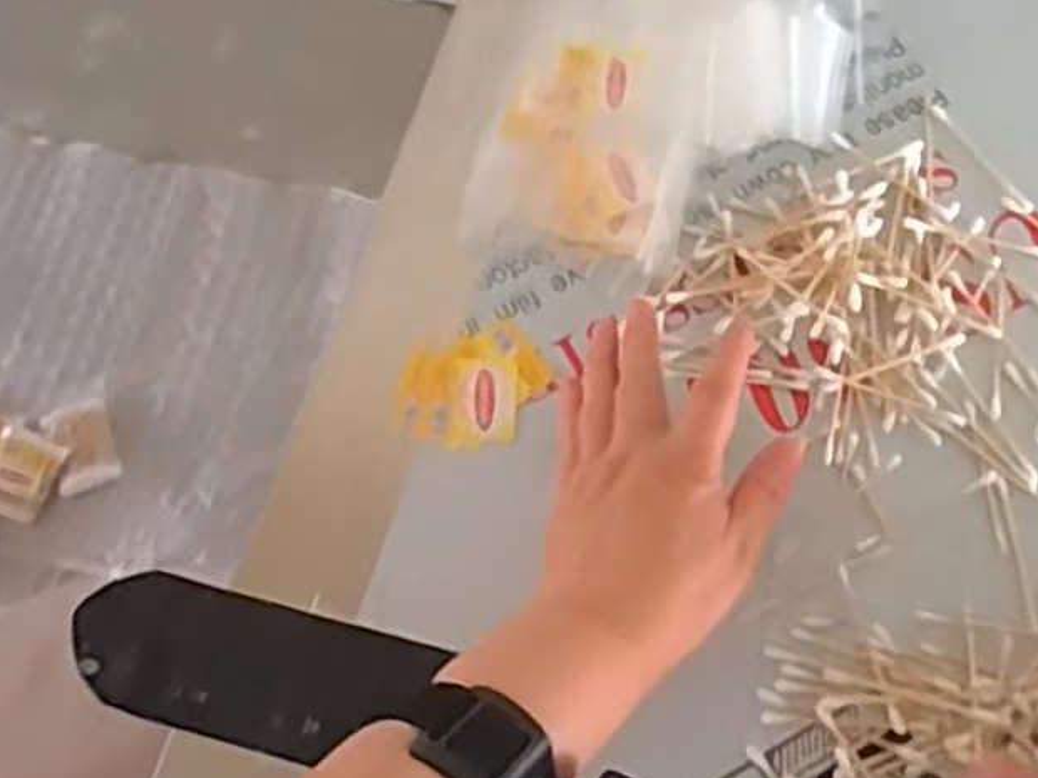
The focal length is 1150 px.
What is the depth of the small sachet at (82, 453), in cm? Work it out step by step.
Endpoints: (71, 403), (95, 491)
Actual size ≈ 8.0 cm
Apparent size = sqrt((95 - 71)^2 + (491 - 403)^2) = 91 px
Distance = focal length * actual size / apparent size = 1150 * 8.0 / 91 = 101.1 cm
